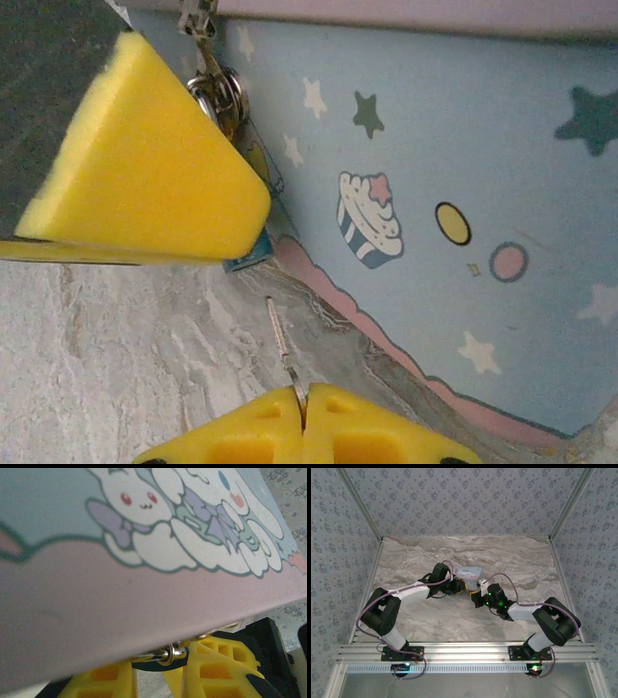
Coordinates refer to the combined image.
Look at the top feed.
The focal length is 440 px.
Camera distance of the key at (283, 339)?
17.9 cm
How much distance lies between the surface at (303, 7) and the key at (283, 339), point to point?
13.5 cm
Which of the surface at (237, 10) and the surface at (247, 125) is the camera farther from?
the surface at (247, 125)
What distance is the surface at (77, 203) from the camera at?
6.3 cm
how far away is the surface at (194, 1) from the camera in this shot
8.9 cm
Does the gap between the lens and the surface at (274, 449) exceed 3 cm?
yes
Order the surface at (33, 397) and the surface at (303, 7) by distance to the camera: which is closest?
the surface at (303, 7)
